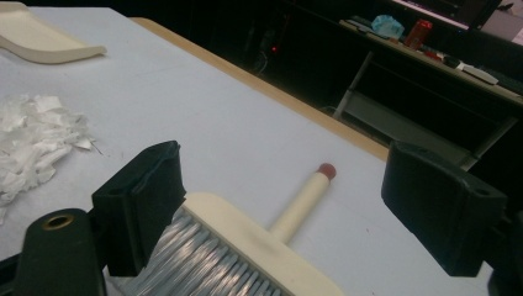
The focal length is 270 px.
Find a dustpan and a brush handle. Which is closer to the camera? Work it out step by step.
Dustpan: at (35, 40), depth ≈ 38.4 cm
Brush handle: at (284, 228), depth ≈ 24.8 cm
Depths: 24.8 < 38.4
Closer: brush handle
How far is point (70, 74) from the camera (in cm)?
34.7
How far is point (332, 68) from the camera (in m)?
1.721
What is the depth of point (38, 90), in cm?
30.4
